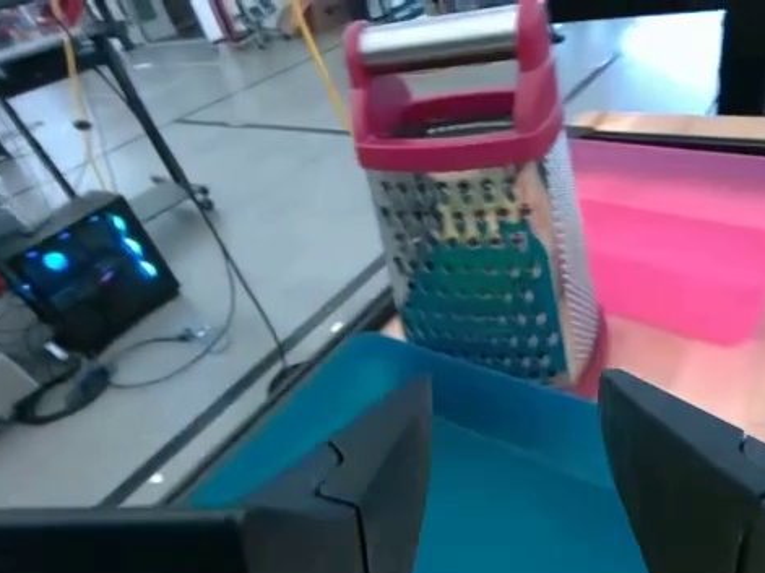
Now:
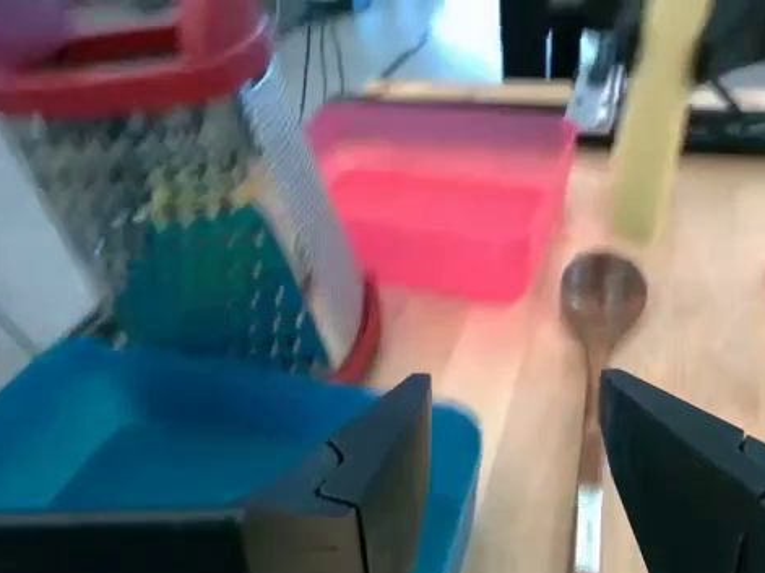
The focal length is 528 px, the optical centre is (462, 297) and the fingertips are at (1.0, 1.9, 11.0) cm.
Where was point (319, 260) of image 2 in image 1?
[573, 290]
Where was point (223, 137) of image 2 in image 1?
[529, 186]
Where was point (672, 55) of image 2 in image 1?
out of view
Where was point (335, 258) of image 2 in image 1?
[583, 289]
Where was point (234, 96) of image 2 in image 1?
[543, 153]
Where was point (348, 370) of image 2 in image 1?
[584, 387]
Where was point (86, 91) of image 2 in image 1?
[439, 150]
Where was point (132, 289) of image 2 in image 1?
[423, 299]
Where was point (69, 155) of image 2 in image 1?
[409, 194]
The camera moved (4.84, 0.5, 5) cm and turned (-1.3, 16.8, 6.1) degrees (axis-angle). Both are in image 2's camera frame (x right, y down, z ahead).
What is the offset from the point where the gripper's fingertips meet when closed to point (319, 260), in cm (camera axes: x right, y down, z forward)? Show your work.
In image 1: (573, 290)
Lens distortion: small
Without the rotation = (573, 290) rotated by (1.3, -16.8, -6.1) degrees = (415, 275)
Disparity in x = 415 - 319 = 96 px
Pixels from centre = 415 - 462 = -47 px
Depth = (focal length · move right - pixels from centre · move ahead) / disparity = (528 · 4.84 - (-47) · 5) / 96 = (2555.52 - (-235)) / 96 = 2790.52 / 96 = 29.1 cm
Right of the camera = (x - centre x) · depth / focal length = (319 - 462) · 29.1 / 528 = -7.9 cm
Down from the camera = (y - centre y) · depth / focal length = (260 - 297) · 29.1 / 528 = -2.0 cm
Offset = (right, down, depth) - fingertips = (-7.9, -2.0, 29.1) - (1.0, 1.9, 11.0) = (-8.9, -3.9, 18.1) cm
Between the fingers? no
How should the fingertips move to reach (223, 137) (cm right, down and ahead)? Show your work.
In image 1: (529, 186)
Lens distortion: small
Without the rotation = (529, 186) rotated by (1.3, -16.8, -6.1) degrees = (360, 174)
Disparity in x = 360 - 223 = 137 px
Pixels from centre = 360 - 462 = -102 px
Depth = (focal length · move right - pixels from centre · move ahead) / disparity = (528 · 4.84 - (-102) · 5) / 137 = (2555.52 - (-510)) / 137 = 3065.52 / 137 = 22.4 cm
Right of the camera = (x - centre x) · depth / focal length = (223 - 462) · 22.4 / 528 = -10.1 cm
Down from the camera = (y - centre y) · depth / focal length = (137 - 297) · 22.4 / 528 = -6.8 cm
Offset = (right, down, depth) - fingertips = (-10.1, -6.8, 22.4) - (1.0, 1.9, 11.0) = (-11.1, -8.7, 11.4) cm
Between the fingers? no
